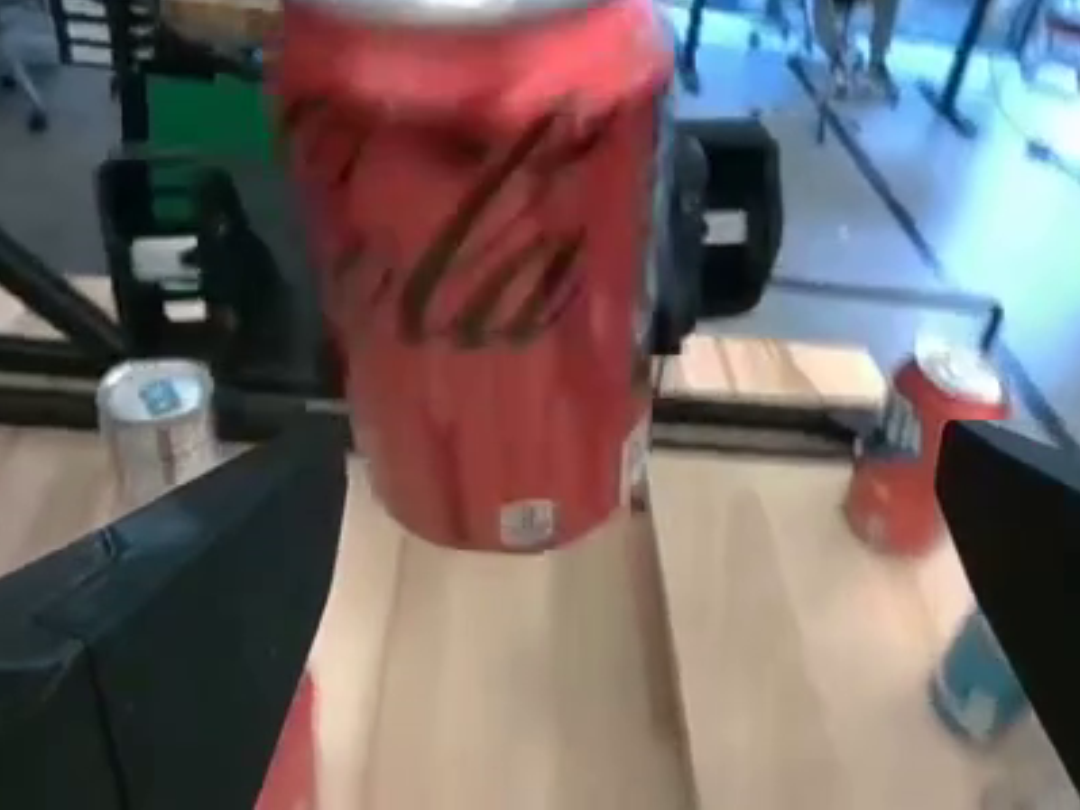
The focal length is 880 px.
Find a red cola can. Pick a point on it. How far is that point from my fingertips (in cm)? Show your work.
Where the fingertips would meet: at (666, 463), depth ≈ 10.9 cm
Red cola can: at (475, 41), depth ≈ 11.8 cm
Forward = object depth - fingertip depth = 11.8 - 10.9 = 0.9 cm
Right of the fingertips ≈ -2.5 cm
Down from the fingertips ≈ -5.5 cm
Straight-line distance = √(forward² + right² + down²) = √(0.9² + (-2.5)² + (-5.5)²) = 6.1 cm
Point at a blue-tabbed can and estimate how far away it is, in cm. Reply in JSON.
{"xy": [981, 705], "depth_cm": 41.3}
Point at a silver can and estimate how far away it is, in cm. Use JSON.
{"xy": [158, 391], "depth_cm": 42.9}
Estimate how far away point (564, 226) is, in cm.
13.4
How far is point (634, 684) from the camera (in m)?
0.481
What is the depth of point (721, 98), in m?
3.976
